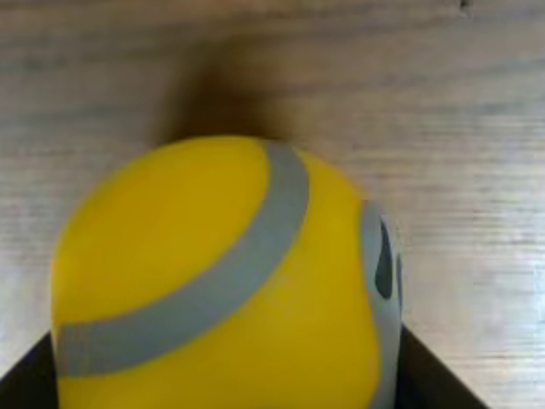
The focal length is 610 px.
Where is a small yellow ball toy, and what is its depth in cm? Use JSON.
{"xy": [225, 268], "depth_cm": 7.4}
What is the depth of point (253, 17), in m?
0.107
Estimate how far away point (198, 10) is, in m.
0.107
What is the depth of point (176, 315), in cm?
7.1
